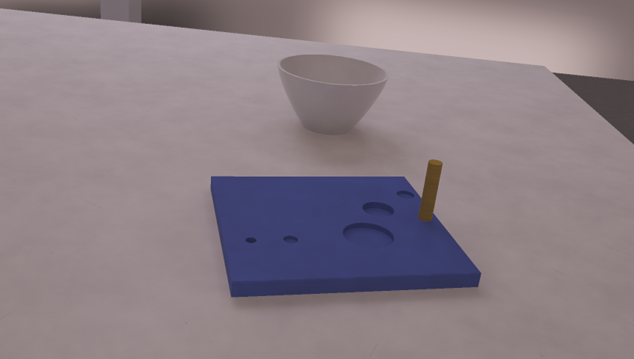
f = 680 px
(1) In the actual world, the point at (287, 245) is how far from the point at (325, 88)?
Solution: 11.5 inches.
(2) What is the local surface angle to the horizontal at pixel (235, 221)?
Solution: 0 deg.
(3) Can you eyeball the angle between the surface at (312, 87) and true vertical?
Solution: 16 deg.
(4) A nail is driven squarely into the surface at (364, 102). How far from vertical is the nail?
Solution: 65 deg.
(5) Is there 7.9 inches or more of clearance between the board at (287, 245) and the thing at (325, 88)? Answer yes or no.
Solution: No.
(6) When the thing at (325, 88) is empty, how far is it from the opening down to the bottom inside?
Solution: 2.9 inches.
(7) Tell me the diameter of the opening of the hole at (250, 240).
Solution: 0.4 inches.
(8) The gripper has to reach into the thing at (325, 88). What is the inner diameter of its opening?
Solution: 5.5 inches.
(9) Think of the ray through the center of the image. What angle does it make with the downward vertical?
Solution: 66 deg.
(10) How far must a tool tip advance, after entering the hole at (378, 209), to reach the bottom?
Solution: 0.3 inches.
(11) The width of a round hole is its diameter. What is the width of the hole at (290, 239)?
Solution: 0.5 inches.
